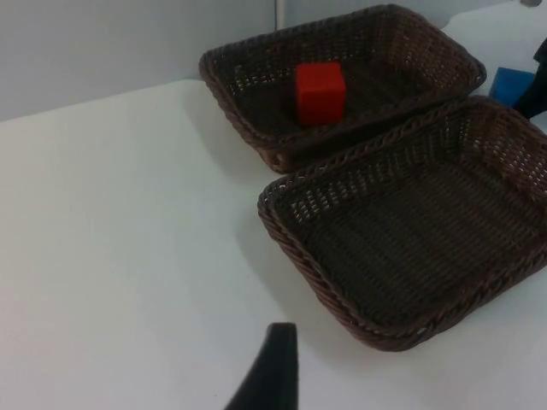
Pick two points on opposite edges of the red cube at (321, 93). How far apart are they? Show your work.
Physical span ~ 5.3 cm
Edge pixels: (296, 94), (345, 93)
Span in pixels = sqrt((345 - 296)**2 + (94 - 93)**2) = 49 px
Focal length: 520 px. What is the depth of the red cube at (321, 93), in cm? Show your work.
Distance = focal length * physical span / span in pixels = 520 * 5.3 / 49 = 56.2 cm
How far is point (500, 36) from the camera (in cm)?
76.2
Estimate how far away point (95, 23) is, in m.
0.603
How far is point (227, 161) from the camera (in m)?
0.598
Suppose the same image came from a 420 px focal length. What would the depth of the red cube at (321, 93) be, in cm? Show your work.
Distance = focal length * physical span / span in pixels = 420 * 5.3 / 49 = 45.4 cm
